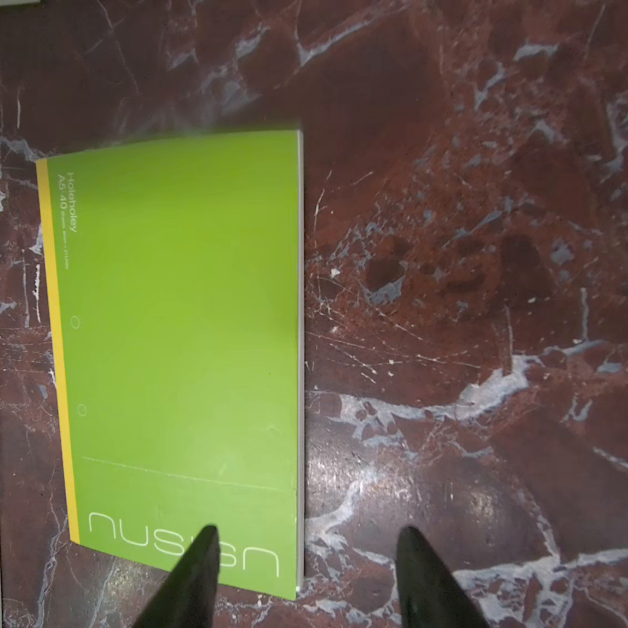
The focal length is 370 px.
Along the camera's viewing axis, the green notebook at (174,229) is 7.3 in out.
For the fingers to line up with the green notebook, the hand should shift 2.7 in left.
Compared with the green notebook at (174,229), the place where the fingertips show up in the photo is lower.
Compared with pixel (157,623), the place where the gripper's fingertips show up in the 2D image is higher.
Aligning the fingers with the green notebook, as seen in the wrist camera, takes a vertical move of 1.9 in up.
